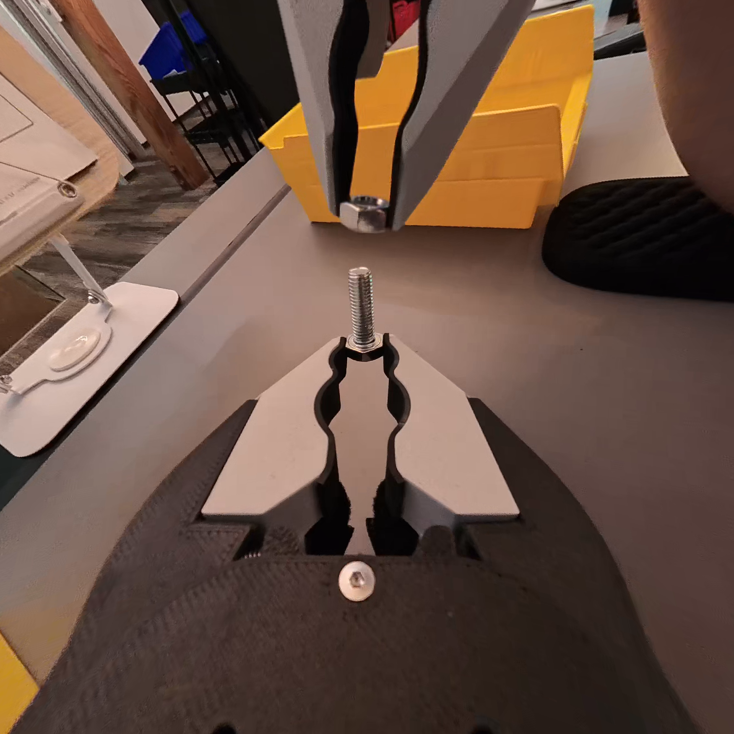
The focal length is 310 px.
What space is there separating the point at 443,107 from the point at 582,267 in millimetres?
213

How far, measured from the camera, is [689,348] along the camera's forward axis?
198mm

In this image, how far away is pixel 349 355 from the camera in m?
0.135

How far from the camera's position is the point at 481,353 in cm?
23.5

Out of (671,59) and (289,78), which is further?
(289,78)

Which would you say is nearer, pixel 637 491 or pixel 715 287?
pixel 637 491

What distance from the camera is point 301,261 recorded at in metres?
0.363

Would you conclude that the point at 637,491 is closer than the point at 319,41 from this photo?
No

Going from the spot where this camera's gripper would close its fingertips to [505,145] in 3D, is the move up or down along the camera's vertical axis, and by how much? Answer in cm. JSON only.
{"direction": "up", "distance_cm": 15.7}

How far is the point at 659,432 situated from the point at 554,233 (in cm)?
17.6

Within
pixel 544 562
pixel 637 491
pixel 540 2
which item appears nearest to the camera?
pixel 544 562

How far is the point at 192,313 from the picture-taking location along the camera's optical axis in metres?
0.360

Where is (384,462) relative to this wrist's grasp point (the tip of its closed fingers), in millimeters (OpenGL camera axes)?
(12, -79, -54)

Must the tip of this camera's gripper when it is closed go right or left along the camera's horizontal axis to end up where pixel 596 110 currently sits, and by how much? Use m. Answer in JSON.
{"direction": "right", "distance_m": 0.286}

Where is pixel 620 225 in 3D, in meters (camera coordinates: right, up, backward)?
(0.202, 0.113, -0.245)

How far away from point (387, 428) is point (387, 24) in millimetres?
203

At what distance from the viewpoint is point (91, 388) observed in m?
0.323

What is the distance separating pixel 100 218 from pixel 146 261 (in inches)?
135.70

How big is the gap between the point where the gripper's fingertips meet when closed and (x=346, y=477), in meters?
0.105

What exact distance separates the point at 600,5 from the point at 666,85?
85.4 cm

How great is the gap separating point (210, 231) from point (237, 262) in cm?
12.5

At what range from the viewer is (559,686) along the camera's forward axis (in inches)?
1.57

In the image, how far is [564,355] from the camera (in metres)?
0.216

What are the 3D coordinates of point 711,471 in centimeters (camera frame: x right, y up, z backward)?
(18.0, -5.5, -16.1)

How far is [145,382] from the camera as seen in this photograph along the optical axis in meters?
0.314

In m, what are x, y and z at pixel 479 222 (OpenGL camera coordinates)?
(0.112, 0.143, -0.306)

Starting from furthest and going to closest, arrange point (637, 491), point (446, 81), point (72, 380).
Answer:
point (72, 380), point (637, 491), point (446, 81)
